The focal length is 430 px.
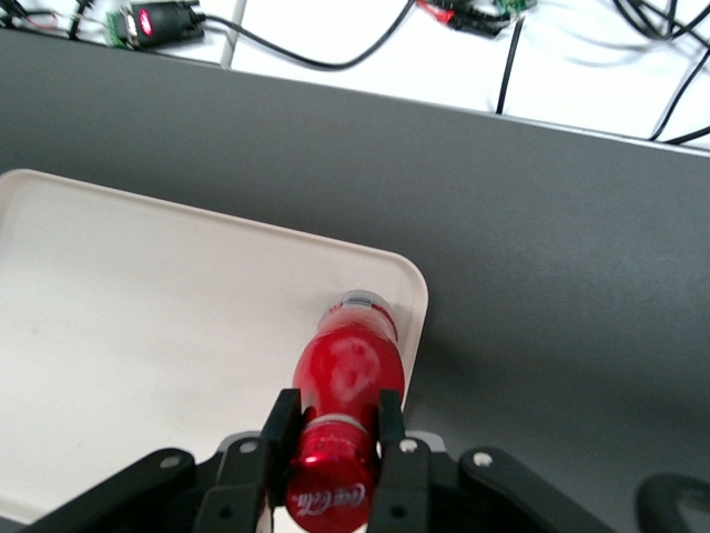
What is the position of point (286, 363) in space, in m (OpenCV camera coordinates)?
(-0.057, 0.075, 0.332)

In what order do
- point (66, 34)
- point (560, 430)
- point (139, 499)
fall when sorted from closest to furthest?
point (139, 499)
point (560, 430)
point (66, 34)

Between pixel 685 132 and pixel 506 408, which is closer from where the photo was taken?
pixel 506 408

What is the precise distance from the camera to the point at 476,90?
1.182 feet

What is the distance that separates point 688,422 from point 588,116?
24.8cm

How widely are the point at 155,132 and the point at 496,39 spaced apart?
304 millimetres

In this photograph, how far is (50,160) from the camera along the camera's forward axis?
0.36 m

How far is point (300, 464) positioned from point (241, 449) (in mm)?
17

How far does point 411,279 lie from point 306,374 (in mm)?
186

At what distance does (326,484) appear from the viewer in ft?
0.37

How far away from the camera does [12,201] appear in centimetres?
36.2

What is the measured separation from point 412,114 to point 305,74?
0.342ft

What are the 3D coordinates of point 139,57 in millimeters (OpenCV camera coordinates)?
(-193, -183, 369)

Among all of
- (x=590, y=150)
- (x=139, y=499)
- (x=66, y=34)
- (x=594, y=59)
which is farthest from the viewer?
(x=66, y=34)

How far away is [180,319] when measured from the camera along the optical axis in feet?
1.12

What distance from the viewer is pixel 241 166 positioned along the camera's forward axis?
35.2cm

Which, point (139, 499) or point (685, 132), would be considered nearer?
point (139, 499)

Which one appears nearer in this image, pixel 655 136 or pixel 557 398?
pixel 557 398

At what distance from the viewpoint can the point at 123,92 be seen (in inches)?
14.43

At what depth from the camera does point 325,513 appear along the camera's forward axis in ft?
0.38

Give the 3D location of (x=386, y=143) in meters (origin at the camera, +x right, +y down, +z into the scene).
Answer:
(0.022, -0.100, 0.346)

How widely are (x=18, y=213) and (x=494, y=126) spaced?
0.41 m

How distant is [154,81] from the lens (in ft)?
1.20
